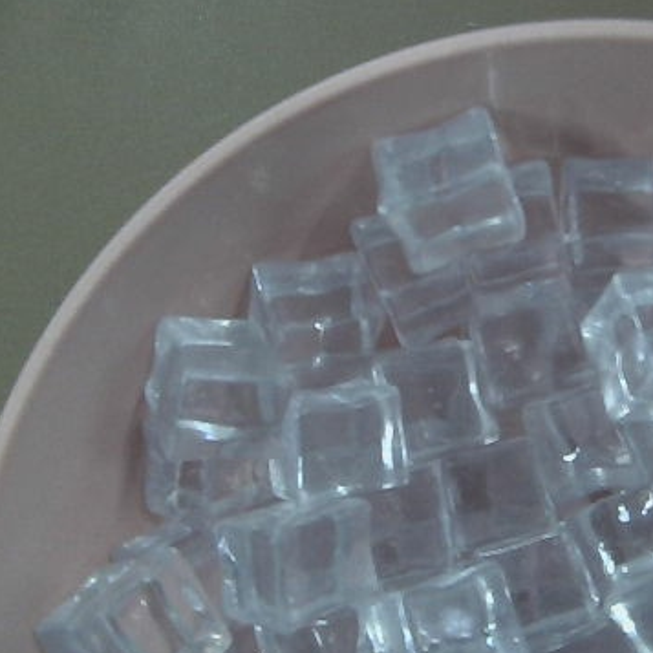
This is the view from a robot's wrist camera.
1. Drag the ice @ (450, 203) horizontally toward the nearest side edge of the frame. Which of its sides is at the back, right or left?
Left
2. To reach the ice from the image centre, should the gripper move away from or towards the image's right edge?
Towards
